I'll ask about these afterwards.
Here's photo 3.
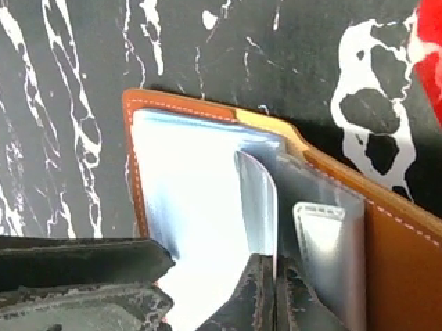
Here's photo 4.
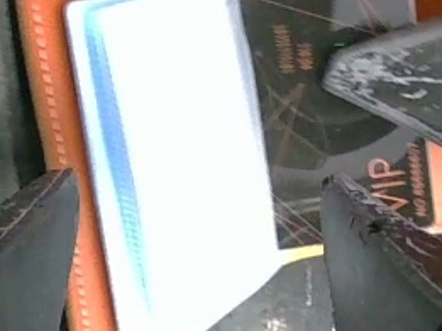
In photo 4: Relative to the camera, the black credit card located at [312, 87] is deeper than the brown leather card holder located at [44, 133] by 3.9 cm.
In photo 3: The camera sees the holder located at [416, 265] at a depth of 12.4 cm.
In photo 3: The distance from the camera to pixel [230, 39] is 16.4 cm.
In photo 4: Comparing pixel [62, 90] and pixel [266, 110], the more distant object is pixel [266, 110].
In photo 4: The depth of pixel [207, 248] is 19.3 cm.
